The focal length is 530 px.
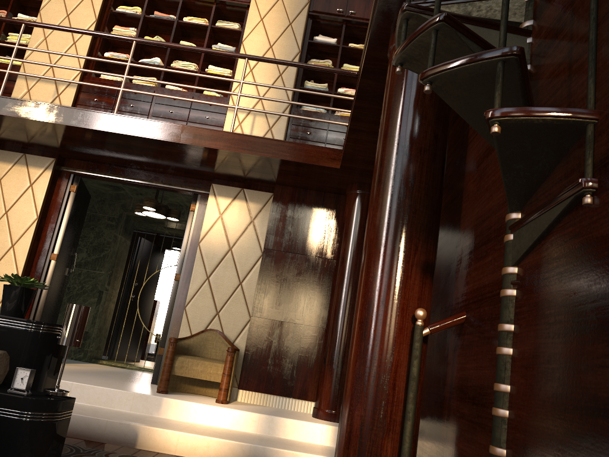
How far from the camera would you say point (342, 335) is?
416cm

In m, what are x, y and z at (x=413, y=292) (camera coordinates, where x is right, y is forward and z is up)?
(0.42, 2.05, -0.25)

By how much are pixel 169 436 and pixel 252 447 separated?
522 millimetres

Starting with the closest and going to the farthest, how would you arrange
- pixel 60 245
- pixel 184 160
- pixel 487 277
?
1. pixel 487 277
2. pixel 184 160
3. pixel 60 245

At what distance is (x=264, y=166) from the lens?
446cm

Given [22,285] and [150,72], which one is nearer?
[22,285]

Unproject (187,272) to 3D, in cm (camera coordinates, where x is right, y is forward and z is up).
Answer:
(-108, 487, -41)

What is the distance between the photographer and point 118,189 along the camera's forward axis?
6.30m

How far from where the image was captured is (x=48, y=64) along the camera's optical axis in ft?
14.5

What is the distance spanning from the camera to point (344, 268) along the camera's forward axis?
4.31 metres

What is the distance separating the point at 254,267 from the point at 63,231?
1869 mm

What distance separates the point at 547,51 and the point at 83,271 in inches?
233

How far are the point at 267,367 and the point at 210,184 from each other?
1.81 metres

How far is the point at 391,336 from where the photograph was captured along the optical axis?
2.00 m

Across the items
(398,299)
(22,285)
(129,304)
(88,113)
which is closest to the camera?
(398,299)

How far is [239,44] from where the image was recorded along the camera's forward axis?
17.8 feet

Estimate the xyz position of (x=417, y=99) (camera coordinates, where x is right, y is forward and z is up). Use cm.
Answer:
(48, 225, 55)

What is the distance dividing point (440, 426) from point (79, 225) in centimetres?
466

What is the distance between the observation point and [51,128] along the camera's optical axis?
4385 mm

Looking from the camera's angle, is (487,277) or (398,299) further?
(398,299)

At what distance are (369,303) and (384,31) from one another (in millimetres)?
1271

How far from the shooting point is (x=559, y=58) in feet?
4.82
